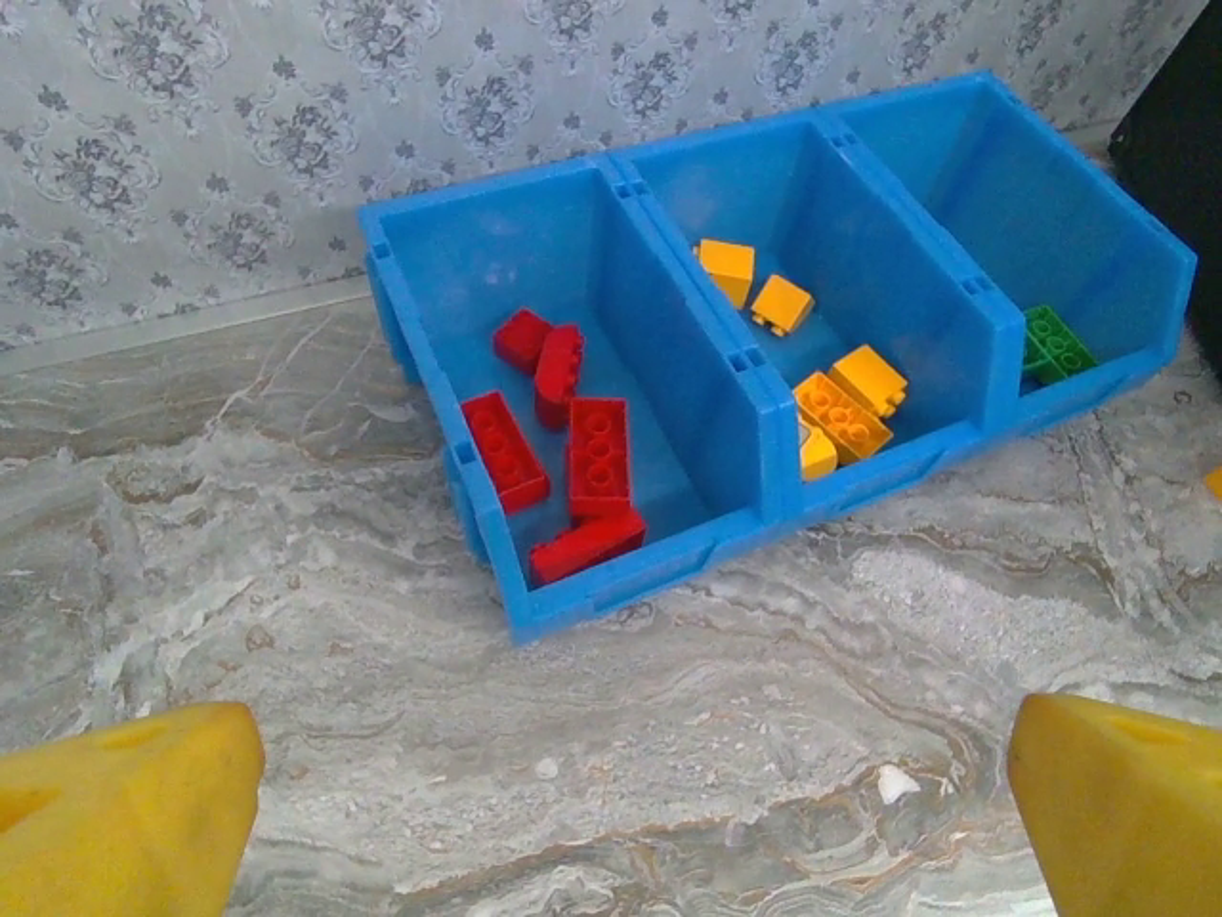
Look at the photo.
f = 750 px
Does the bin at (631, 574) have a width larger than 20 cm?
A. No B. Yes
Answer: B.
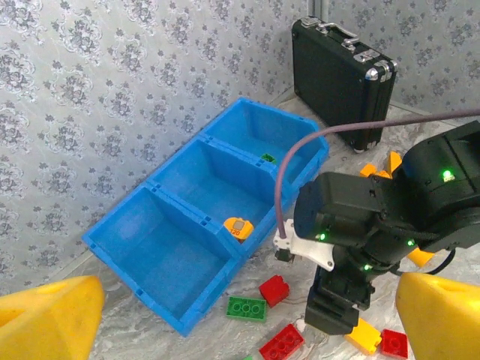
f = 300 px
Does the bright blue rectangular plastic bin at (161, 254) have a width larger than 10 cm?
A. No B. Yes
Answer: B.
